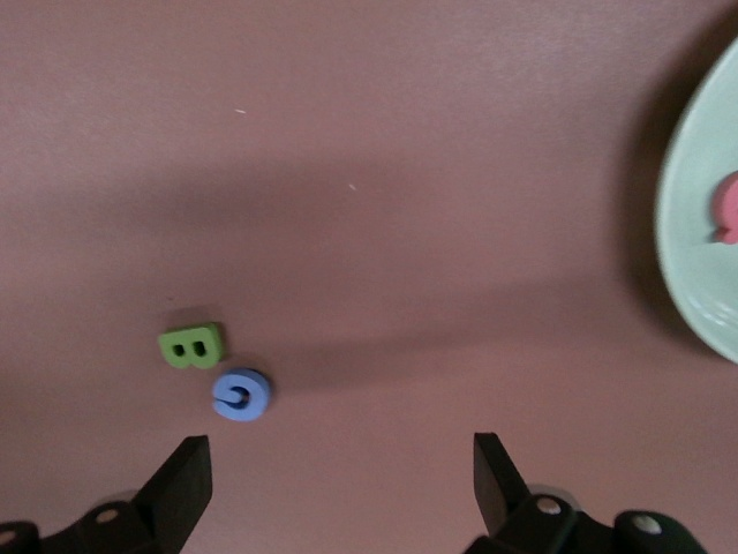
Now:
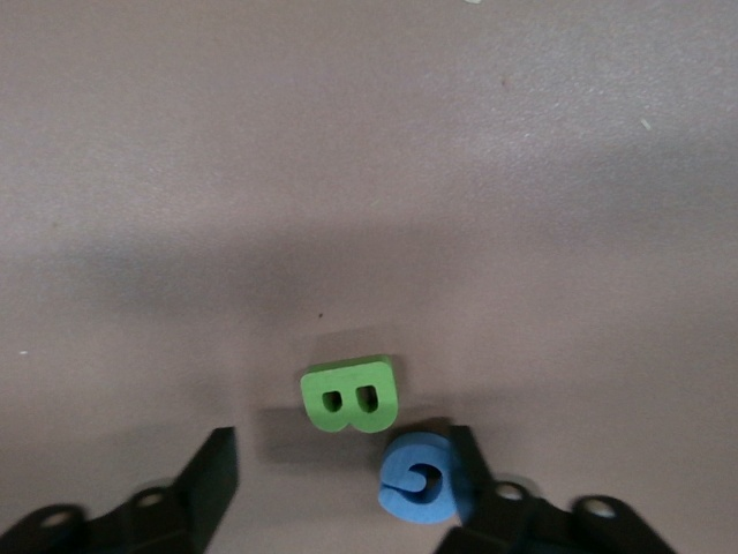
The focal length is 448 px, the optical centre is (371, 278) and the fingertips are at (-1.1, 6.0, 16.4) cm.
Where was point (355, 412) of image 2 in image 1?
[193, 356]
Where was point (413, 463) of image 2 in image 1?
[232, 386]
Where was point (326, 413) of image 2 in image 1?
[176, 357]
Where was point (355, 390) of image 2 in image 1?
[192, 344]
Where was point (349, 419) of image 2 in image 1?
[190, 360]
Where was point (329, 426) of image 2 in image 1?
[178, 364]
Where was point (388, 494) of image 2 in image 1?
[218, 404]
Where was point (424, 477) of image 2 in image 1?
[240, 394]
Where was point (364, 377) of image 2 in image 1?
[196, 337]
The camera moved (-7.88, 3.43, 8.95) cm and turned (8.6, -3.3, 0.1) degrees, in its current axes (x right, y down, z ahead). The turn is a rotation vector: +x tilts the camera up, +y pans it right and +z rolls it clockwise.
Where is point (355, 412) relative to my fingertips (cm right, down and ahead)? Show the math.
In image 1: (193, 356)
Lens distortion: small
With the camera's turn undone = (193, 356) rotated by (-8.6, 3.3, -0.1) degrees = (216, 426)
Disparity in x = 216 - 355 = -139 px
Pixels from centre = 216 - 371 = -155 px
Depth = (focal length * move right - pixels from centre * move ahead) / disparity = (448 * (-7.88) - (-155) * 8.95) / (-139) = (-3530.24 - (-1387.25)) / (-139) = -2142.99 / (-139) = 15.4 cm
Right of the camera = (x - centre x) * depth / focal length = (355 - 371) * 15.4 / 448 = -0.6 cm
Down from the camera = (y - centre y) * depth / focal length = (412 - 278) * 15.4 / 448 = 4.6 cm
From the fingertips = (right, down, depth) - fingertips = (-0.6, 4.6, 15.4) - (-1.1, 6.0, 16.4) = (0.5, -1.4, -1.0) cm
Between the fingers? maybe
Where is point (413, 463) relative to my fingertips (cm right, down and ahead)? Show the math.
In image 1: (232, 386)
Lens distortion: small
With the camera's turn undone = (232, 386) rotated by (-8.6, 3.3, -0.1) degrees = (254, 458)
Disparity in x = 254 - 413 = -159 px
Pixels from centre = 254 - 371 = -117 px
Depth = (focal length * move right - pixels from centre * move ahead) / disparity = (448 * (-7.88) - (-117) * 8.95) / (-159) = (-3530.24 - (-1047.15)) / (-159) = -2483.09 / (-159) = 15.6 cm
Right of the camera = (x - centre x) * depth / focal length = (413 - 371) * 15.6 / 448 = 1.5 cm
Down from the camera = (y - centre y) * depth / focal length = (463 - 278) * 15.6 / 448 = 6.4 cm
From the fingertips = (right, down, depth) - fingertips = (1.5, 6.4, 15.6) - (-1.1, 6.0, 16.4) = (2.6, 0.4, -0.8) cm
Between the fingers? maybe
